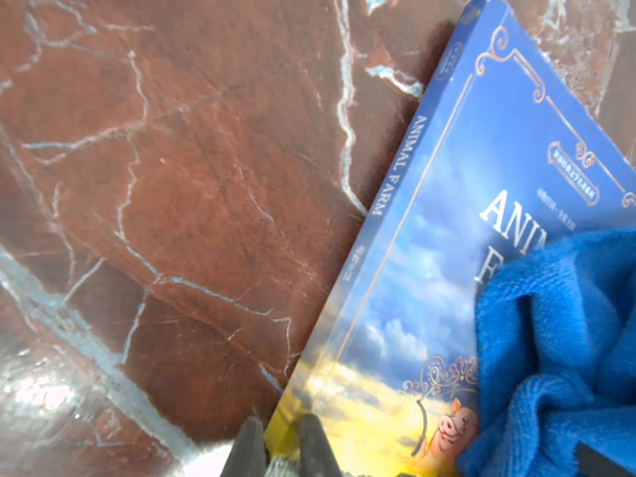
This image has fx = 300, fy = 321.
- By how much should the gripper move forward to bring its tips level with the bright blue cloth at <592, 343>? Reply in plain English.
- The bright blue cloth at <592, 343> is 3 centimetres ahead.
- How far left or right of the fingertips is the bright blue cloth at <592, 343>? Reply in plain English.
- Maybe 13 centimetres right.
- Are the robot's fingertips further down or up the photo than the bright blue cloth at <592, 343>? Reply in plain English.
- The robot's fingertips are further down in the photo.
